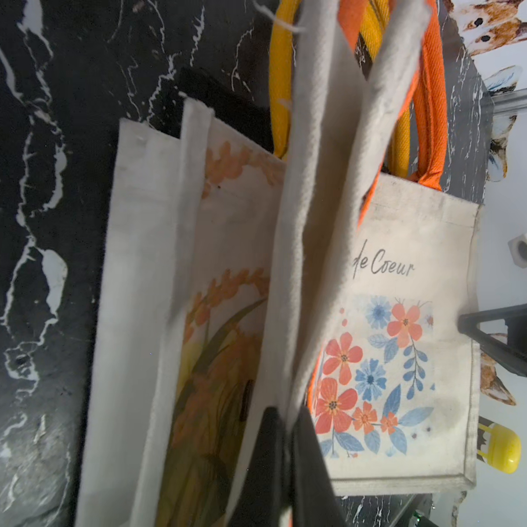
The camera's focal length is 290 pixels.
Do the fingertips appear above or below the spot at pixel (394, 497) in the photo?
Above.

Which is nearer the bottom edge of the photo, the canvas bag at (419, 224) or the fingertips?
The fingertips.

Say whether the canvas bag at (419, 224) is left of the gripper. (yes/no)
No.

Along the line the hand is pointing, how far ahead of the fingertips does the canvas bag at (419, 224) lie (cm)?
18.8

